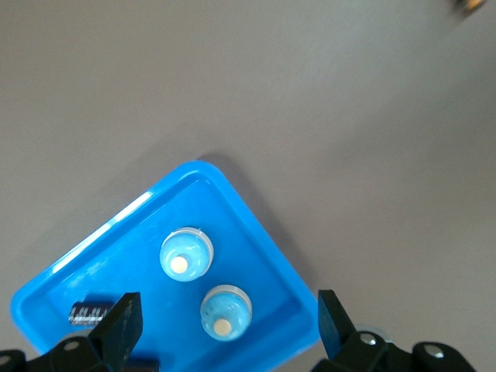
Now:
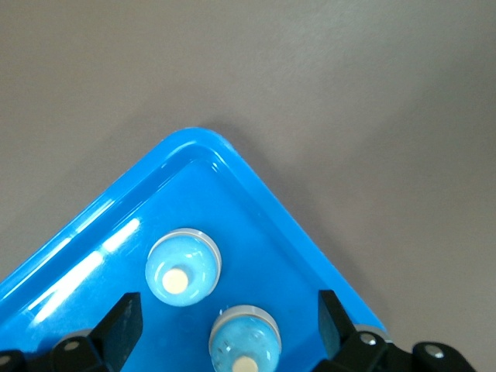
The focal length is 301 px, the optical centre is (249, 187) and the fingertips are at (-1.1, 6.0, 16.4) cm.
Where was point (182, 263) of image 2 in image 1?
[184, 253]
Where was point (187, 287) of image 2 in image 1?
[187, 269]
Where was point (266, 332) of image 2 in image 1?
[240, 305]
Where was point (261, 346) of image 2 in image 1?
[235, 313]
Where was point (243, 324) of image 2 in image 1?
[224, 297]
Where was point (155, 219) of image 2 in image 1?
[169, 219]
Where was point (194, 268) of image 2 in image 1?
[193, 257]
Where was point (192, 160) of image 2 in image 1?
[197, 179]
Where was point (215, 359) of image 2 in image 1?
[203, 319]
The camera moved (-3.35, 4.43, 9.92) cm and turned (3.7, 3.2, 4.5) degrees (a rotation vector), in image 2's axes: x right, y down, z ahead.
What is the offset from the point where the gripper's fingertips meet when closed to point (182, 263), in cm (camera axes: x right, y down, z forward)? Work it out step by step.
Same point in image 1: (184, 253)
Lens distortion: small
With the camera's turn undone = (184, 253) rotated by (-3.7, -3.2, -4.5) degrees = (171, 280)
Parallax in y = 280 - 263 = 17 px
Pixels from centre = 280 - 187 = 93 px
Depth = (focal length * move down - pixels from centre * move ahead) / parallax = (301 * 4.43 - 93 * 9.92) / 17 = (1333.43 - 922.56) / 17 = 410.87 / 17 = 24.2 cm
Right of the camera = (x - centre x) * depth / focal length = (182 - 249) * 24.2 / 301 = -5.4 cm
Down from the camera = (y - centre y) * depth / focal length = (263 - 187) * 24.2 / 301 = 6.1 cm
From the fingertips = (right, down, depth) - fingertips = (-5.4, 6.1, 24.2) - (-1.1, 6.0, 16.4) = (-4.3, 0.1, 7.8) cm
If I closed now, would that point be between the fingertips? no
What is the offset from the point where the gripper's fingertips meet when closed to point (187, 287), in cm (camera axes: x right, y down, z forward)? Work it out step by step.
Same point in image 1: (187, 269)
Lens distortion: small
With the camera's turn undone = (187, 269) rotated by (-3.7, -3.2, -4.5) degrees = (175, 297)
Parallax in x = 175 - 187 = -12 px
Pixels from centre = 175 - 249 = -74 px
Depth = (focal length * move right - pixels from centre * move ahead) / parallax = (301 * (-3.35) - (-74) * 9.92) / (-12) = (-1008.35 - (-734.08)) / (-12) = -274.27 / (-12) = 22.9 cm
Right of the camera = (x - centre x) * depth / focal length = (187 - 249) * 22.9 / 301 = -4.7 cm
Down from the camera = (y - centre y) * depth / focal length = (287 - 187) * 22.9 / 301 = 7.6 cm
From the fingertips = (right, down, depth) - fingertips = (-4.7, 7.6, 22.9) - (-1.1, 6.0, 16.4) = (-3.6, 1.6, 6.5) cm
If I closed now, would that point be between the fingertips? no
